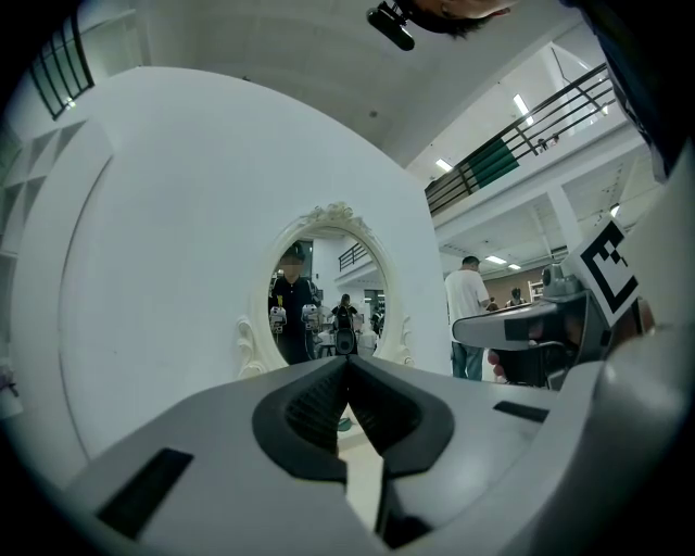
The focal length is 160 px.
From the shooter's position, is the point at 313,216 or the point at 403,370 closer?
the point at 403,370

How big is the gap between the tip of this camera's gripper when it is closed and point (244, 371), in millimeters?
479

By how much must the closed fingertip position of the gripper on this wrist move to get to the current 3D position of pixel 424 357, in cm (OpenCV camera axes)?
(37.8, 35.4, 60.3)

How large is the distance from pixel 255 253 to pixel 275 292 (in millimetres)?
145

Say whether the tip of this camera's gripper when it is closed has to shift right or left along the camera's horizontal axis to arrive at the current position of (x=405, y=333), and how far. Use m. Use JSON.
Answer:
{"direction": "right", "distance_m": 0.244}

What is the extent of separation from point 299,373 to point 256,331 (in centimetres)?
43.5

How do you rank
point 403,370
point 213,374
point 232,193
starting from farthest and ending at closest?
point 232,193 > point 213,374 > point 403,370

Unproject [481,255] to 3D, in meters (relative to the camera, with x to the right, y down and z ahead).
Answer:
(3.571, -0.502, 3.586)

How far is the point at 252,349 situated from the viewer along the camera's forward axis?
42.0 centimetres

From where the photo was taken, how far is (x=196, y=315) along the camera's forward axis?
0.40 meters

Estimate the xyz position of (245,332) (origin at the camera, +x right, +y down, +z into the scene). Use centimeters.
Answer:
(-29.0, 17.0, 42.5)

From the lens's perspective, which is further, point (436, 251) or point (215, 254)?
point (436, 251)

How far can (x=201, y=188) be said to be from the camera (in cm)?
45.9

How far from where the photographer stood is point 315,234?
0.61 metres

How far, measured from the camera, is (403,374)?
77 mm

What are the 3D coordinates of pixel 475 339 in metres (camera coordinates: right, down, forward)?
(0.123, 0.061, 0.127)

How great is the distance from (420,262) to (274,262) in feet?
2.36

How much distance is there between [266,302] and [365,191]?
672 mm

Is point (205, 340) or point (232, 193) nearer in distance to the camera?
point (205, 340)

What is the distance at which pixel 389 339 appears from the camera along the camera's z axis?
2.053ft

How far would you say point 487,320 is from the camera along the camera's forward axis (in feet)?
0.40

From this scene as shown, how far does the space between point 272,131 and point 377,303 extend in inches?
37.90

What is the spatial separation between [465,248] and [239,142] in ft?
14.30

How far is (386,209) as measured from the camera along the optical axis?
0.80m

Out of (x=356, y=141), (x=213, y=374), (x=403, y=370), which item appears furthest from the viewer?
(x=356, y=141)

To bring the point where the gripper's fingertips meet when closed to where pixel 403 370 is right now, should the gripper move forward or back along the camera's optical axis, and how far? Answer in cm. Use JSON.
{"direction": "back", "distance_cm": 2.8}

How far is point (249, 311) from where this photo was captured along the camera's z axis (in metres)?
0.44
